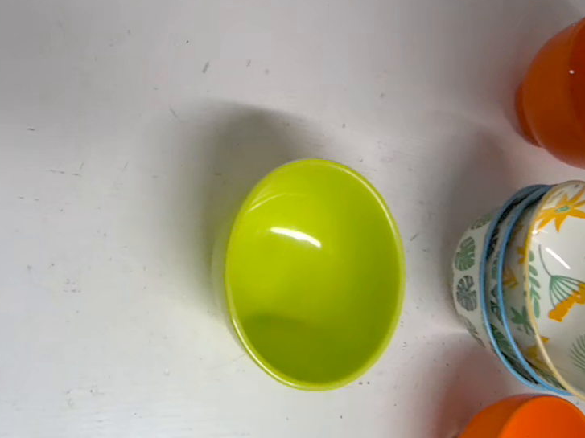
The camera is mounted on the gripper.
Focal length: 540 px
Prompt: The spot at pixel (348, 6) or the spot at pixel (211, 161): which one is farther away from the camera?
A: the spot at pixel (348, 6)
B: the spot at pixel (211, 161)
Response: A

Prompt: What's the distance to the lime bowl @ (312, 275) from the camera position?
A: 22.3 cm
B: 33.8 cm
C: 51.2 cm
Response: B

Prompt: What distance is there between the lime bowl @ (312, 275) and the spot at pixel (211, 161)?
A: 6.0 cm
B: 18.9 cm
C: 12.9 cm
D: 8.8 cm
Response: D

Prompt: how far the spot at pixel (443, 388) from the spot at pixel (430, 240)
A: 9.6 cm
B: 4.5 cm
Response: A

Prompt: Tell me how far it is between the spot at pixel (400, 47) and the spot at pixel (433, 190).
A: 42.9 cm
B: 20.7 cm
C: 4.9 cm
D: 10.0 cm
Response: D

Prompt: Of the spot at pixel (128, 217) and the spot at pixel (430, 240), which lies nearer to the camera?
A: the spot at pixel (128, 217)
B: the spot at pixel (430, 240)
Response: A

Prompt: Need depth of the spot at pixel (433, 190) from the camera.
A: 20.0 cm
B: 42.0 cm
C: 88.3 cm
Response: B

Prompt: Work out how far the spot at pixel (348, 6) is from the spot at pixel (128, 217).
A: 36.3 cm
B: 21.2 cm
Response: B

